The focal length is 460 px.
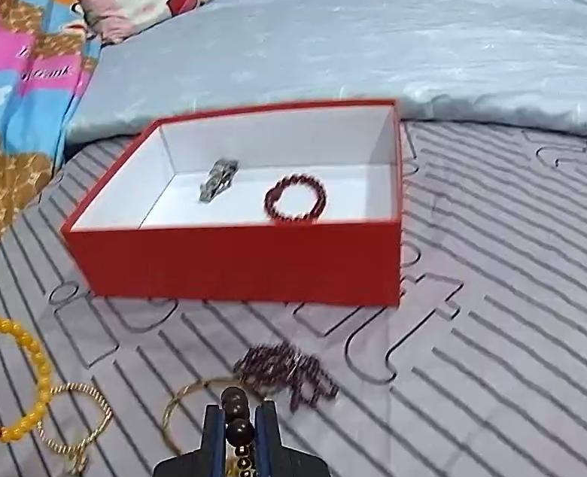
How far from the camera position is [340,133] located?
1.348ft

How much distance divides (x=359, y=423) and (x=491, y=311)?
11.2 cm

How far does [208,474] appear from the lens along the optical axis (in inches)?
3.31

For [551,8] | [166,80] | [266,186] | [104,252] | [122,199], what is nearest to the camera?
[104,252]

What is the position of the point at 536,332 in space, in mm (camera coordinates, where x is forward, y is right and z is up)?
(253, 150, -51)

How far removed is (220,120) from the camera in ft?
1.390

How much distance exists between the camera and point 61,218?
435mm

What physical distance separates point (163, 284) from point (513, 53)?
0.557 m

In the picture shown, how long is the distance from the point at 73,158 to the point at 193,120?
9.28 inches

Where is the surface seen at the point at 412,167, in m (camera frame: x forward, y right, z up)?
(0.411, 0.108, 0.066)

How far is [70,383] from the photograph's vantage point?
27.0cm

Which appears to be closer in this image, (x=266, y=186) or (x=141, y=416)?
(x=141, y=416)

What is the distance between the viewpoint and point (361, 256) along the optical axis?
26.3 centimetres

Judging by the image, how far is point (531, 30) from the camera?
0.664m

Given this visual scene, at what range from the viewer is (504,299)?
277 millimetres

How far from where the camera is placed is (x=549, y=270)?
0.951 ft

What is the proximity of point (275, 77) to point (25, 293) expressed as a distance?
1.248 feet

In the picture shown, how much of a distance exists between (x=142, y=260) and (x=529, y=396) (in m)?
0.252

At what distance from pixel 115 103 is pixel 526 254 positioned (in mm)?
529

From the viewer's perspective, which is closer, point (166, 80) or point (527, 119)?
point (527, 119)

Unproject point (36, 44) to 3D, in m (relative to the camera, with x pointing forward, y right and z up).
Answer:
(0.713, -0.453, 0.378)

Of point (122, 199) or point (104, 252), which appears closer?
point (104, 252)

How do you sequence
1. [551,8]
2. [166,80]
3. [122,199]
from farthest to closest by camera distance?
[551,8], [166,80], [122,199]
